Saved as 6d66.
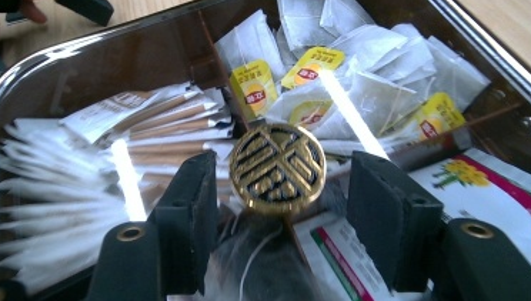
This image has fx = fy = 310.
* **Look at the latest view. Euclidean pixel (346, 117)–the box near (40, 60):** 16.7 cm
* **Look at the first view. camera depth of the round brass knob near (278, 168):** 10.6 cm
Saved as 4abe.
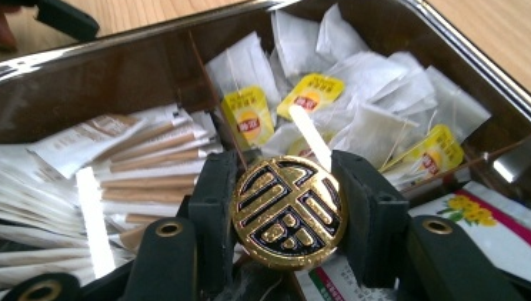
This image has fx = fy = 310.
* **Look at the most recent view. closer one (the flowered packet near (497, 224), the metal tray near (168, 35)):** The flowered packet
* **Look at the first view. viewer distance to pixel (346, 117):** 15.5 cm
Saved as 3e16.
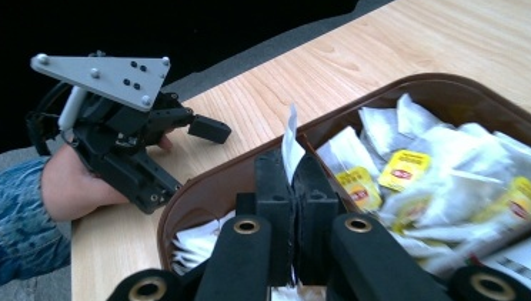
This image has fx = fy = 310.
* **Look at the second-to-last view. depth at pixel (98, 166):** 14.8 cm
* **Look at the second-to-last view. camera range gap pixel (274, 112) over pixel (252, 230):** 8.6 cm
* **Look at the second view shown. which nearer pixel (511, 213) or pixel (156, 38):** Pixel (511, 213)
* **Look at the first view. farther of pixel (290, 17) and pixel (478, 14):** Pixel (478, 14)
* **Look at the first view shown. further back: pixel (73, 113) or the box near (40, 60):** Pixel (73, 113)
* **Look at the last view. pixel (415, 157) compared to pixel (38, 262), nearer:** Pixel (415, 157)
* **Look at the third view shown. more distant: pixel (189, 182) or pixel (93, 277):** Pixel (93, 277)
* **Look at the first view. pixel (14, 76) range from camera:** 16.3 cm
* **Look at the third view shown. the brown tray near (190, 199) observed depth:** 23.2 cm
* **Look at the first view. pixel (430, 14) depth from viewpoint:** 17.8 cm
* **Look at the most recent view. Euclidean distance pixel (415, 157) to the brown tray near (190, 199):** 16.4 cm
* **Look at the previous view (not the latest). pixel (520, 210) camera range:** 14.5 cm
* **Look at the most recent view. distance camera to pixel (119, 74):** 20.9 cm
